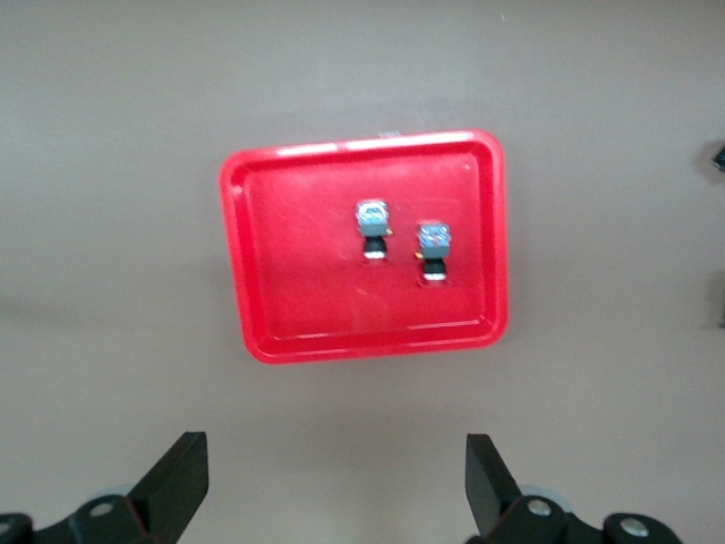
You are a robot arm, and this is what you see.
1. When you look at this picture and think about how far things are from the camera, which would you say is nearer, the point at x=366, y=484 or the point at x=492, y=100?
the point at x=492, y=100
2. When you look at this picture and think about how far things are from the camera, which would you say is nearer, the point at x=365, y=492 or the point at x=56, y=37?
the point at x=56, y=37
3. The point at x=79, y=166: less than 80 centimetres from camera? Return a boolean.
true
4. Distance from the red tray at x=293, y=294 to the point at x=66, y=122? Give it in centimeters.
approx. 34.2 centimetres
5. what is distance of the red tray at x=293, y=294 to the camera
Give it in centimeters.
approx. 56.8 centimetres
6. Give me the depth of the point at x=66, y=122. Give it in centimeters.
approx. 52.3 centimetres
